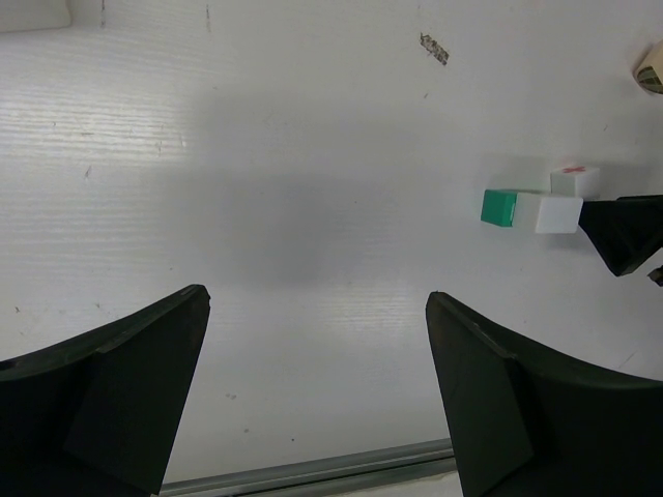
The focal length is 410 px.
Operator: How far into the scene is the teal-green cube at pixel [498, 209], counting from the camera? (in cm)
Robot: 36.1
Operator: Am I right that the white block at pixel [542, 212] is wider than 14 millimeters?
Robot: Yes
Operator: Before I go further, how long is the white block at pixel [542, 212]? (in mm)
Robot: 52
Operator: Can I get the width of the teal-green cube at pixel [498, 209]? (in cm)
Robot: 2.9
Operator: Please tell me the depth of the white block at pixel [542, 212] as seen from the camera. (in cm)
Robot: 32.9
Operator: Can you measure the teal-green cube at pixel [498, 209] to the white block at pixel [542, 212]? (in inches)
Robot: 1.6
